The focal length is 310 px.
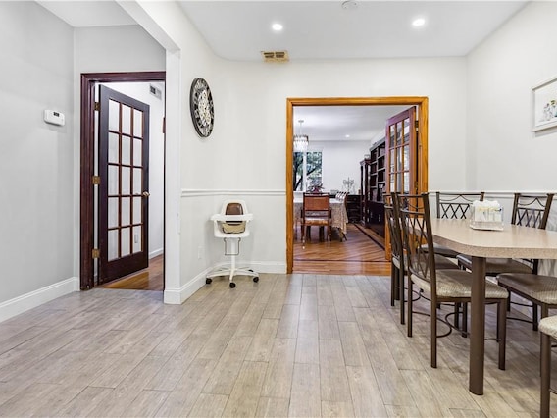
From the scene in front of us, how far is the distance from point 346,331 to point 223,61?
3.33 m

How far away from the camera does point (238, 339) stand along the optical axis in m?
2.08

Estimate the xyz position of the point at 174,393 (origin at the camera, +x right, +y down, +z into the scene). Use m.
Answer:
(-0.50, 0.88, 1.52)

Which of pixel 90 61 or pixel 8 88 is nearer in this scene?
pixel 8 88

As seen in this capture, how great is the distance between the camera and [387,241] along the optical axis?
4.35 metres

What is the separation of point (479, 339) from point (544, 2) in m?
2.68

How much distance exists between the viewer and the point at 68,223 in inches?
124

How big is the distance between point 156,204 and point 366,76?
340 centimetres

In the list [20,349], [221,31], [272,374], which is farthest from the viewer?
[221,31]

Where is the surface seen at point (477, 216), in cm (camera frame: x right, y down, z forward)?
(127, 5, 195)

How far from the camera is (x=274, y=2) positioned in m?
2.68

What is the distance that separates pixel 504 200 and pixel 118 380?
3.40m

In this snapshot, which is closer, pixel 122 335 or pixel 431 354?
pixel 431 354

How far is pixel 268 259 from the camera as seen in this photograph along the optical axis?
3.93 m

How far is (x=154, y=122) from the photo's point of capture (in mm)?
4687

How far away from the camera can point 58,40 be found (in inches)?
118

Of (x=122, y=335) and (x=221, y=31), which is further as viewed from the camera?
(x=221, y=31)

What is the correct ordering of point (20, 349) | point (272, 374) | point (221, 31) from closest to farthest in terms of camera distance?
point (272, 374) < point (20, 349) < point (221, 31)

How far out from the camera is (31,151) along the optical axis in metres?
2.72

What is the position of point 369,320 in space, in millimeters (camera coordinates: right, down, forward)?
(699, 855, 2389)

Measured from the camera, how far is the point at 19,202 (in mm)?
2611

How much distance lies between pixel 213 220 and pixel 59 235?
140 centimetres

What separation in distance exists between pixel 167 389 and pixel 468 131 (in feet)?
12.7
